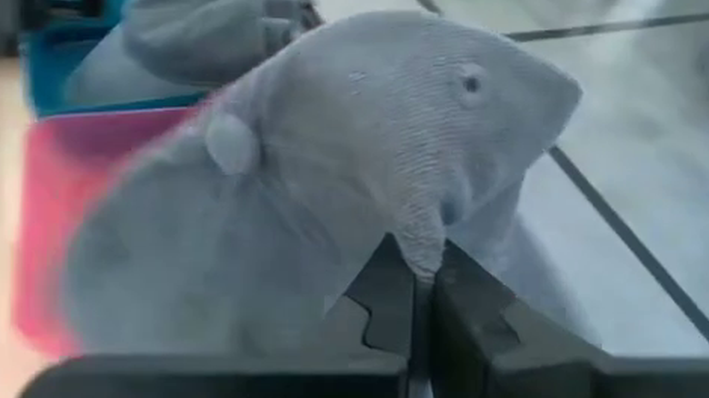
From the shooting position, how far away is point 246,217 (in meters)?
0.135

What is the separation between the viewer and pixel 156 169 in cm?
14.0

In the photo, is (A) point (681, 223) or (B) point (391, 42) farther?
(A) point (681, 223)

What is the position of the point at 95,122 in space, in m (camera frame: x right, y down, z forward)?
(-0.213, -0.063, 0.409)

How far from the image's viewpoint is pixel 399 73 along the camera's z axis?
0.102 meters

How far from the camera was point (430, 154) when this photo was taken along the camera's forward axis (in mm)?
96

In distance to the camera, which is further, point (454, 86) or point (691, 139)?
point (691, 139)

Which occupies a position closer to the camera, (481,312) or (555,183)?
(481,312)

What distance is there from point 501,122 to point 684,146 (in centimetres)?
242.6

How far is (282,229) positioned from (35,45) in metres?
0.497

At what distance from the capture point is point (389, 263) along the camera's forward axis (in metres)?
0.090

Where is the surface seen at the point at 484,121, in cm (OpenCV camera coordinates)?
(2.7, -1.6, 10.1)

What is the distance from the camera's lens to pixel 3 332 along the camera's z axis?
348mm

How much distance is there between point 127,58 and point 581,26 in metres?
2.710

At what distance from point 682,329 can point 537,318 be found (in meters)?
1.768

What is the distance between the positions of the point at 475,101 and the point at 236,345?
0.315ft

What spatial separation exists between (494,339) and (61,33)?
579mm

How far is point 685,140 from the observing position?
2.095 m

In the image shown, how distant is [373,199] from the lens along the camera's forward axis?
0.106 meters

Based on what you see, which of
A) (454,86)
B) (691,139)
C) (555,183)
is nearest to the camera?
(454,86)

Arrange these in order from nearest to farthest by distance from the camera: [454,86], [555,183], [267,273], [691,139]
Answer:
[454,86] → [267,273] → [555,183] → [691,139]

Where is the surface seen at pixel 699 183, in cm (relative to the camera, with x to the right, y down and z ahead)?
(140.0, -6.4, 193.7)

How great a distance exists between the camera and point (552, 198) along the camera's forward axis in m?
1.712
